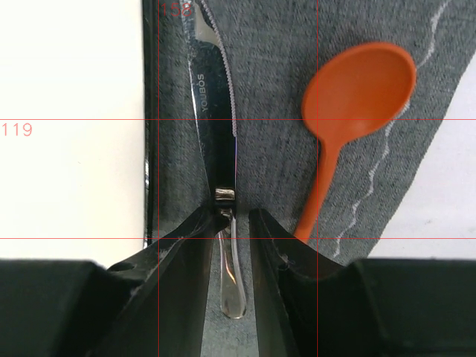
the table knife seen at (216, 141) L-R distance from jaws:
0.6 centimetres to the left.
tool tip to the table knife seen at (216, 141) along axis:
1.0 centimetres.
